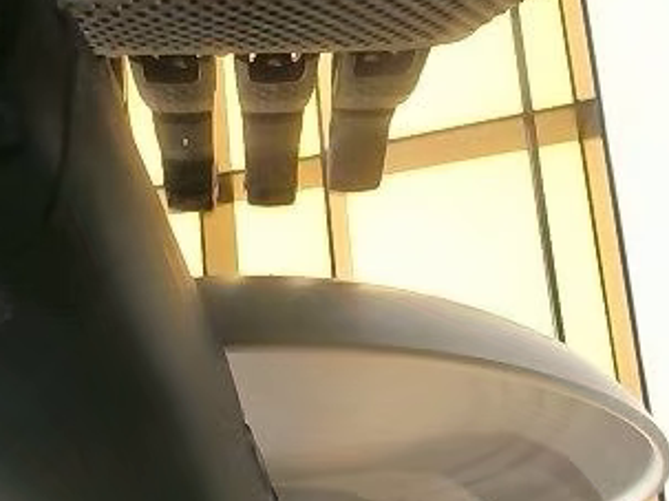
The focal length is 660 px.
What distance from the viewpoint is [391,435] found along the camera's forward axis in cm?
23.3

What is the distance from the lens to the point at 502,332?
0.460 ft

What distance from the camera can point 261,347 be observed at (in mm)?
103

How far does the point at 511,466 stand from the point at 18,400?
0.662 feet

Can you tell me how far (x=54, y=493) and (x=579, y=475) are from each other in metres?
0.20

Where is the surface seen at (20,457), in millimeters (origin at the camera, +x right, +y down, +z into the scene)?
(-31, 20, 61)

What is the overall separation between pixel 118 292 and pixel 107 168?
1.1 cm

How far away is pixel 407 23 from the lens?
0.259ft

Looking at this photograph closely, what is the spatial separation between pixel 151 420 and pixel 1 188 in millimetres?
29

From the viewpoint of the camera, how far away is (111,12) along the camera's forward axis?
0.07 m

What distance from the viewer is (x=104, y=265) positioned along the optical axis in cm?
5.8

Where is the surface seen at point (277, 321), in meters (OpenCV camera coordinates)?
(-0.009, 0.011, 0.108)

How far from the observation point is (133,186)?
0.06 meters

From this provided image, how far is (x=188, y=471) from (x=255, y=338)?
3.4 centimetres

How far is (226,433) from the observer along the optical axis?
7.7 cm

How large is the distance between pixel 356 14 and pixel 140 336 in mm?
41

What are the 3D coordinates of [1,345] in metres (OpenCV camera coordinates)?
(-0.030, 0.008, 0.055)

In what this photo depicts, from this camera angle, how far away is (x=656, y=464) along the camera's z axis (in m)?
0.20
